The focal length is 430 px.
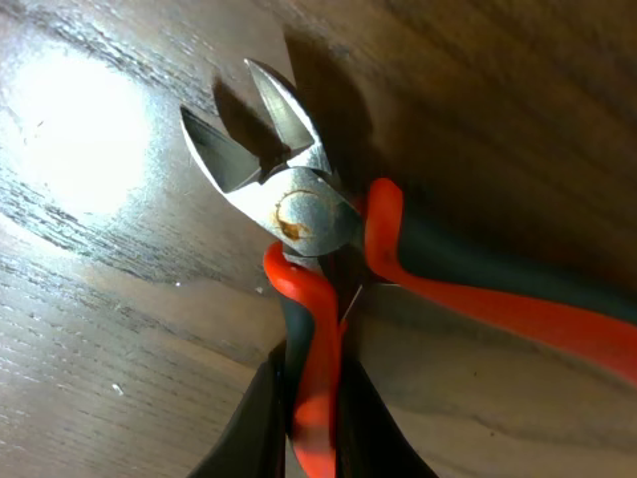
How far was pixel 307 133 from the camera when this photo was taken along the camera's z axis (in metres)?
0.06

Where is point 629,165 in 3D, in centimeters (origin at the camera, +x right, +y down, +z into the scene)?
(4.7, -1.1, 6.7)

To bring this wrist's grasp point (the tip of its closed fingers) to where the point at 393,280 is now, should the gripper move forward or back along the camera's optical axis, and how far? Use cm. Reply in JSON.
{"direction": "back", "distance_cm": 2.0}

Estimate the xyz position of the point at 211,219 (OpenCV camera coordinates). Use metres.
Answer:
(-0.019, -0.003, 0.075)

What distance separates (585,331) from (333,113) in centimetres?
5.9

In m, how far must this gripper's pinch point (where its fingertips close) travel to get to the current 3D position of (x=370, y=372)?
0.02

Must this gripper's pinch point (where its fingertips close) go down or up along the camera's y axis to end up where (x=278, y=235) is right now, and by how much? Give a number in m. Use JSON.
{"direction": "up", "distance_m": 0.035}

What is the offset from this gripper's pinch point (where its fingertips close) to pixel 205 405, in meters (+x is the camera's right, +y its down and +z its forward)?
(-0.024, 0.007, 0.011)

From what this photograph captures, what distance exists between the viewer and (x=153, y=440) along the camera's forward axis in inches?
4.54

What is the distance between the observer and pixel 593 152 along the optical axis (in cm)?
6.6

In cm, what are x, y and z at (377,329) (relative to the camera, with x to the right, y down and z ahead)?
(1.2, 1.8, 8.8)

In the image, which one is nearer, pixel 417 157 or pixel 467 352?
pixel 417 157

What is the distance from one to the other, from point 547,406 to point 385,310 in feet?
0.16

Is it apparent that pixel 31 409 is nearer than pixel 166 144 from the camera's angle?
No

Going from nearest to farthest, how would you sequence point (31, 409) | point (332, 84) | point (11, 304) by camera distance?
point (332, 84) < point (11, 304) < point (31, 409)

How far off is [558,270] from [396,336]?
3.2cm

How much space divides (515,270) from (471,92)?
31mm

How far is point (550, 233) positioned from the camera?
0.243 ft

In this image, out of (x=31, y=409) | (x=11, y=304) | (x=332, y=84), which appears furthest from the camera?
(x=31, y=409)

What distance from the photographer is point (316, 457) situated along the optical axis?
0.301 ft

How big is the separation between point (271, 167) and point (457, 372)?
61mm

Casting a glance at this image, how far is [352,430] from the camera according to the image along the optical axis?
0.06 m

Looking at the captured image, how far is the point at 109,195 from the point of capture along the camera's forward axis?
7.3 centimetres

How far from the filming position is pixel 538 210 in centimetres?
7.2

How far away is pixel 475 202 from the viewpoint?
7.1 centimetres

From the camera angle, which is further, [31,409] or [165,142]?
[31,409]

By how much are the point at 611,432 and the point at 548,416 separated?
0.054 ft
